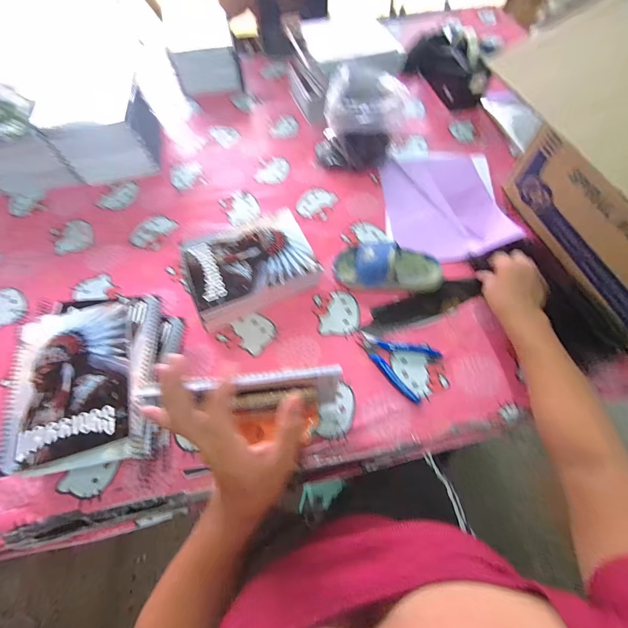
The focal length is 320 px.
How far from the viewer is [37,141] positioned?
1.895 feet

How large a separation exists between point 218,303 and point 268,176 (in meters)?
0.338

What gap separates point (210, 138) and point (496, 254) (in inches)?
26.24

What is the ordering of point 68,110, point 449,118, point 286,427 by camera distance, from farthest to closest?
point 68,110
point 449,118
point 286,427

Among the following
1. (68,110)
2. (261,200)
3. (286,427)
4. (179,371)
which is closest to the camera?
(179,371)

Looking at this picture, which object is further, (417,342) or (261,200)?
(261,200)

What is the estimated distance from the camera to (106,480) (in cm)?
40.8

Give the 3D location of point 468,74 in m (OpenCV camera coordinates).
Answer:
(0.347, -0.539, 0.711)

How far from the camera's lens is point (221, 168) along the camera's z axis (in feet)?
2.251

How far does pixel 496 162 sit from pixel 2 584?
190.8 cm

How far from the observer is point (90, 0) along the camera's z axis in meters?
1.219

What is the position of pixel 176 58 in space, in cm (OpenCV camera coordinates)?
(-32.9, -60.9, 75.3)

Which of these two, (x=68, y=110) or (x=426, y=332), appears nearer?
(x=426, y=332)

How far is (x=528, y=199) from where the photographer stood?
1.909ft

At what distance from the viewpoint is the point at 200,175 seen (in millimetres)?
679

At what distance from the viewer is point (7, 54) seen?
1241mm

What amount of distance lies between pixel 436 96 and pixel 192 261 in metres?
0.743

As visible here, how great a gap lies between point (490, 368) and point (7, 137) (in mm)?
892

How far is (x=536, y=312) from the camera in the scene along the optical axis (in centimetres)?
41.5

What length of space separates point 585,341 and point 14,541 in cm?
80.5

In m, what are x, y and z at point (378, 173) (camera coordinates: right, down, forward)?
(0.138, -0.300, 0.674)

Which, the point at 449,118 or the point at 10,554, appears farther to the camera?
the point at 449,118

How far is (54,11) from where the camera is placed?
1.216 meters
